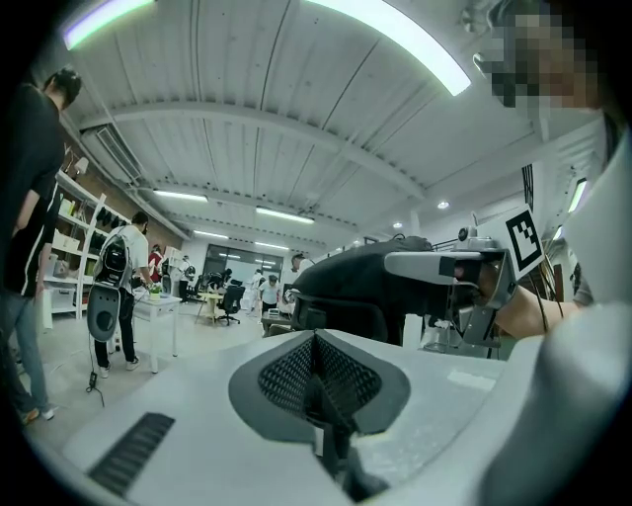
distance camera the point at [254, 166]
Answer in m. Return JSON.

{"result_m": 2.10}

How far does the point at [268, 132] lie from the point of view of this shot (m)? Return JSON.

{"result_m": 1.51}

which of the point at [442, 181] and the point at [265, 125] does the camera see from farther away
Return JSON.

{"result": "point at [442, 181]"}

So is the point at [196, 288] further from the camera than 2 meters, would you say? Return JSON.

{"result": true}

